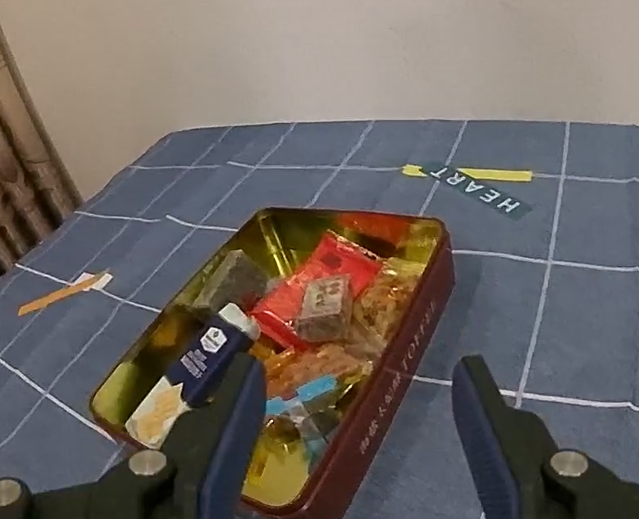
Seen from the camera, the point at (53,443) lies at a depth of 35.1 cm.
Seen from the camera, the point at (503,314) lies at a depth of 33.5 cm.
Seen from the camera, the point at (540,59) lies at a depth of 48.4 cm.
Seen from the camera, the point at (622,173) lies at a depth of 41.3 cm.
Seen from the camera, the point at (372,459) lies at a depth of 27.8 cm.
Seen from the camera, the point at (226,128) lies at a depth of 78.1 cm.
